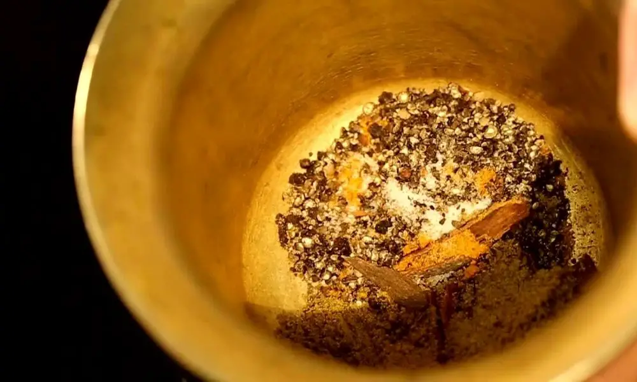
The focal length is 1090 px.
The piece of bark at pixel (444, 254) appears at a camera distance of 18.8 cm.
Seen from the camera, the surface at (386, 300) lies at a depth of 18.5 cm.
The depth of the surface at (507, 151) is 19.3 cm.
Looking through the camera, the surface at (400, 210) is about 19.2 cm away.
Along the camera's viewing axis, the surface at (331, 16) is 18.1 cm out.
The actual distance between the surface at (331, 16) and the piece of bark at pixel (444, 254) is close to 4.5 cm.
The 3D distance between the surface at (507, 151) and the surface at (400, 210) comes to 2.2 cm.
